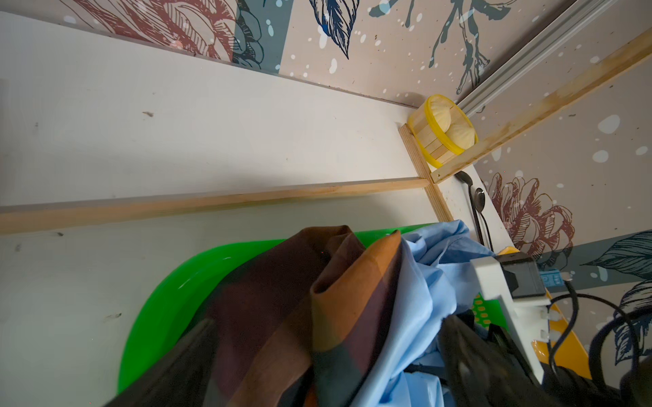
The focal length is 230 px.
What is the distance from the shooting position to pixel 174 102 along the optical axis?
0.311m

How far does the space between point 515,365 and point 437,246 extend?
11.5 centimetres

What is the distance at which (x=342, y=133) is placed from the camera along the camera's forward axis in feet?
1.445

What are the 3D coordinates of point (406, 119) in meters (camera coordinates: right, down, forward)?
(0.207, -0.188, 0.574)

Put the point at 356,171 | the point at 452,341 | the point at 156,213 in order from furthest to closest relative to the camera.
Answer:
the point at 356,171 → the point at 156,213 → the point at 452,341

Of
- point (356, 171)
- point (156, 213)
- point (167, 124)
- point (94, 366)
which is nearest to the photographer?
point (94, 366)

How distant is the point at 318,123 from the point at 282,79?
0.340 ft

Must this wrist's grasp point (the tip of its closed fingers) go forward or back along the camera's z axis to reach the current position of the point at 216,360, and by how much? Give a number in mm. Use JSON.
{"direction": "forward", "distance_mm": 53}

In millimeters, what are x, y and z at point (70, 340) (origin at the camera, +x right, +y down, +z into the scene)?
(-206, 108, 185)

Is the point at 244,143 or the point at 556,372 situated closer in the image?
the point at 556,372

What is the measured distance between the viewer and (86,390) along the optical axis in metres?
0.178

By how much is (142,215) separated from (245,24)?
32.9cm

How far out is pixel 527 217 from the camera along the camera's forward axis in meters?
0.596

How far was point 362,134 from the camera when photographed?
18.48 inches

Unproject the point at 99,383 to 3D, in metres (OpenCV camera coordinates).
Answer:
(-0.180, 0.138, 0.182)

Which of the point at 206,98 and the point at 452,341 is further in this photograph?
the point at 206,98

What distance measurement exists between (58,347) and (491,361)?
0.291m

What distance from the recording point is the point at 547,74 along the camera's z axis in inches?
21.71

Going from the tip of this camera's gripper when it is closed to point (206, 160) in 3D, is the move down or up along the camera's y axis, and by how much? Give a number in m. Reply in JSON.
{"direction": "up", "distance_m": 0.098}

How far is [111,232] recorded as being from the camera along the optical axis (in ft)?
0.737

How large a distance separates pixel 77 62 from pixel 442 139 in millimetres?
592

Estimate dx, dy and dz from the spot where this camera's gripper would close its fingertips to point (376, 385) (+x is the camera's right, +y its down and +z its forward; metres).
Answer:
(0.029, 0.049, 0.034)

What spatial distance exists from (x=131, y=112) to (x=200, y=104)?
80 mm

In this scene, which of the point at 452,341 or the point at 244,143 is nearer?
the point at 452,341

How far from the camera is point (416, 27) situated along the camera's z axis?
0.479 meters

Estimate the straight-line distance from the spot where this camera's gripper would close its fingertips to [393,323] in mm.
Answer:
70

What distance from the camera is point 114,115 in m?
0.270
